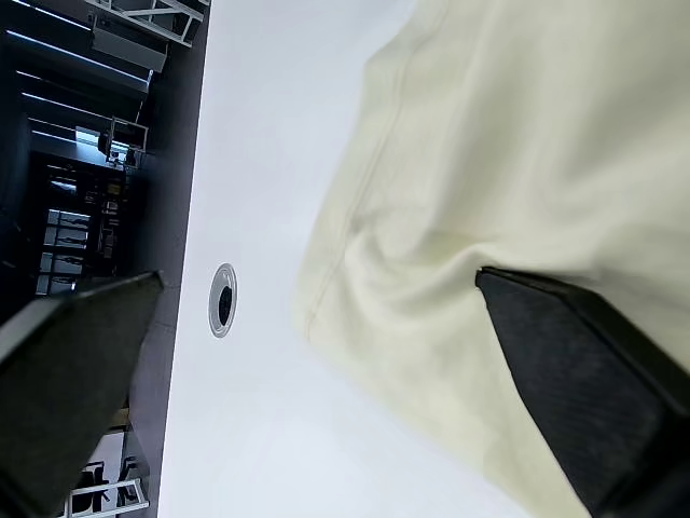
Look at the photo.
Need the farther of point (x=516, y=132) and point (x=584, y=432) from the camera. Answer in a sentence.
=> Point (x=516, y=132) is more distant.
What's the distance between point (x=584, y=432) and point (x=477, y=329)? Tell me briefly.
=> Around 0.040 m, point to point.
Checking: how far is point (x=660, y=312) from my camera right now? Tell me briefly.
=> 0.065 m from the camera.
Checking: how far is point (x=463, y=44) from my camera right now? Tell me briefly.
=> 0.115 m or so.
